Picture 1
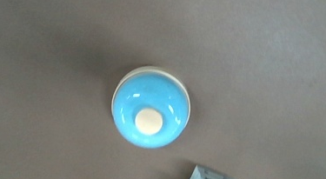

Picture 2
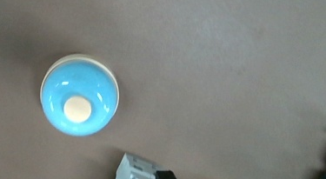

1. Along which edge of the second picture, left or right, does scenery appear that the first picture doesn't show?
Right.
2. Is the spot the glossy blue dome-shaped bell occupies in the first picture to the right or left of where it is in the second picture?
Right.
